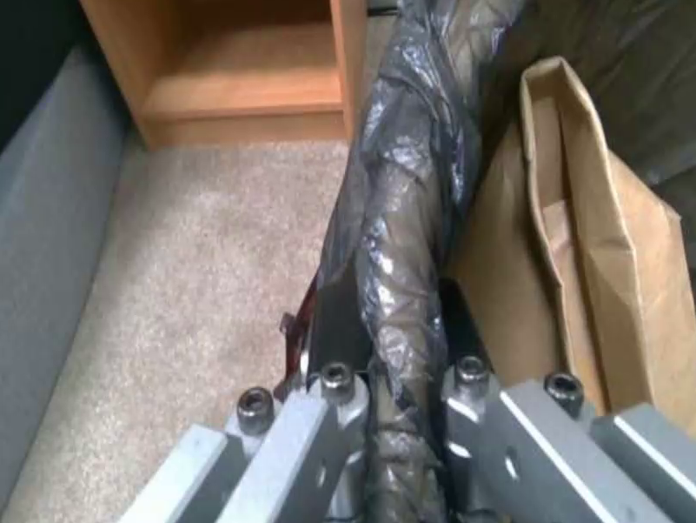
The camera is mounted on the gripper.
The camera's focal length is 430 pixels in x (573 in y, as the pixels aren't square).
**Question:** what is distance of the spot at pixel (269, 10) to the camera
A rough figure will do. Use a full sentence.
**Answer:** The spot at pixel (269, 10) is at a depth of 0.88 metres.

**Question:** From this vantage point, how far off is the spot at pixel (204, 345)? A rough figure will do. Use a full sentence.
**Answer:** In this image, the depth of the spot at pixel (204, 345) is roughly 0.60 metres.

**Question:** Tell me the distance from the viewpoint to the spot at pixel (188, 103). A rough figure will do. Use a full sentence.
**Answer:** From the lens, the spot at pixel (188, 103) is about 0.76 metres away.

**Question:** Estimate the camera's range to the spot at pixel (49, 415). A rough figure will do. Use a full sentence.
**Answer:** Seen from the camera, the spot at pixel (49, 415) lies at a depth of 0.58 metres.

